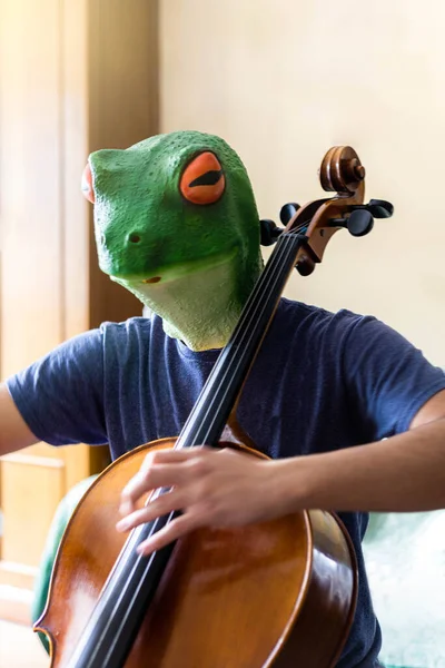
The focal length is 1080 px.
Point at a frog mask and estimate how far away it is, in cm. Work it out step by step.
Location: (178, 232)
Edges: (140, 143), (225, 343)
Size in pixels = sqrt((225 - 140)^2 + (343 - 143)^2) = 217 px
Actual size: about 27.7 cm
Distance = focal length * actual size / size in pixels = 1080 * 27.7 / 217 = 137.9 cm
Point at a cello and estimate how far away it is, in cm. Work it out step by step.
Location: (221, 566)
Edges: (159, 664), (355, 156)
Size in pixels = sqrt((355 - 159)^2 + (664 - 156)^2) = 544 px
Actual size: about 63.8 cm
Distance = focal length * actual size / size in pixels = 1080 * 63.8 / 544 = 126.7 cm
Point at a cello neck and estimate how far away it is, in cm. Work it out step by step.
Location: (240, 349)
Edges: (191, 447), (296, 235)
Size in pixels = sqrt((296 - 191)^2 + (447 - 235)^2) = 237 px
Actual size: about 30.2 cm
Distance = focal length * actual size / size in pixels = 1080 * 30.2 / 237 = 137.6 cm
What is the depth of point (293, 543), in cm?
124.5
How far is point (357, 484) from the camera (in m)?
1.206
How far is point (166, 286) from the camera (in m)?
1.387
